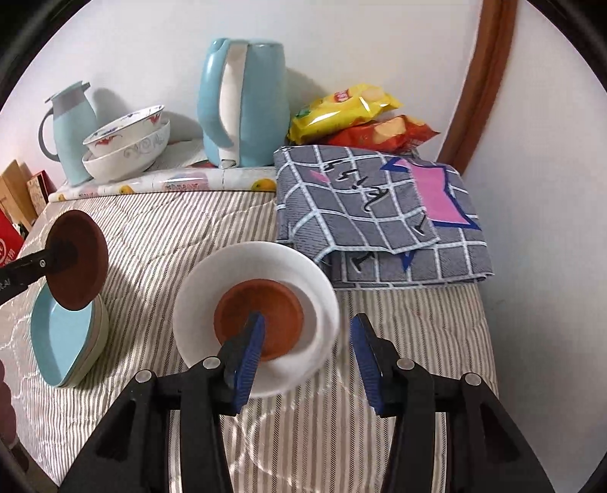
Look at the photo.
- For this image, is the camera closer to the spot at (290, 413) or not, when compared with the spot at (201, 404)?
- No
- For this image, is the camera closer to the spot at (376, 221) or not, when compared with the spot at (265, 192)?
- Yes
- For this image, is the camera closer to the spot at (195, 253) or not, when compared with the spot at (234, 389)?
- No
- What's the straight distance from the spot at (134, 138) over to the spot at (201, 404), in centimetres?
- Around 42.3 centimeters
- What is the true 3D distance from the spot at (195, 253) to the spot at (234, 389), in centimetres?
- Around 22.3 centimeters
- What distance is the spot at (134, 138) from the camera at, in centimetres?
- Around 29.3 centimeters
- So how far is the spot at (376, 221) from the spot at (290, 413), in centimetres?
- Around 21.4 centimeters
